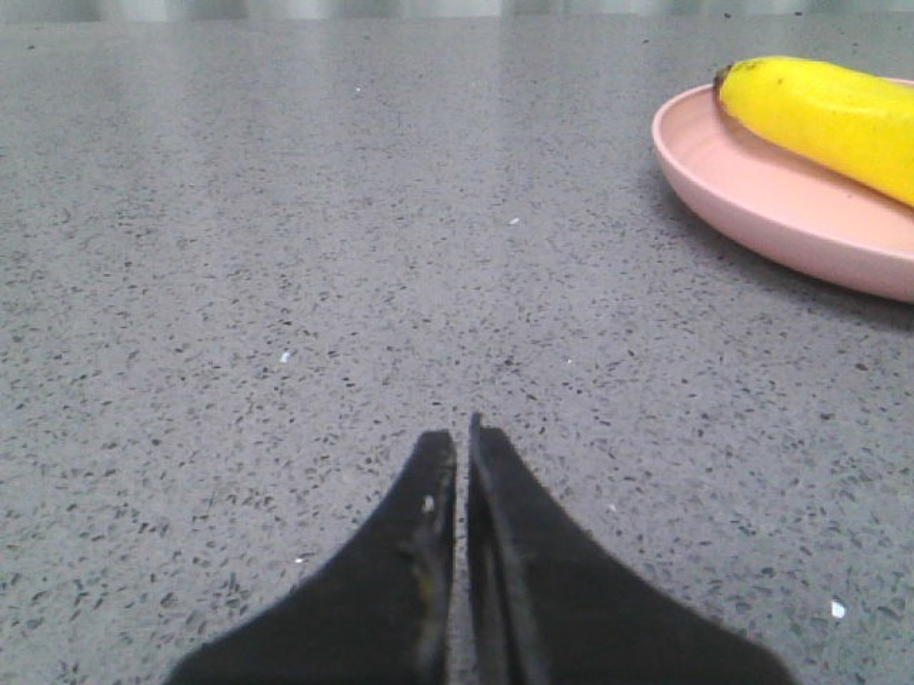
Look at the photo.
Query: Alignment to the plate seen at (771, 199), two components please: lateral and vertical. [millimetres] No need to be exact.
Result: 135 mm right; 13 mm up
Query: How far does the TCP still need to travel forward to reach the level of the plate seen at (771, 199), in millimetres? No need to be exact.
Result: 197 mm
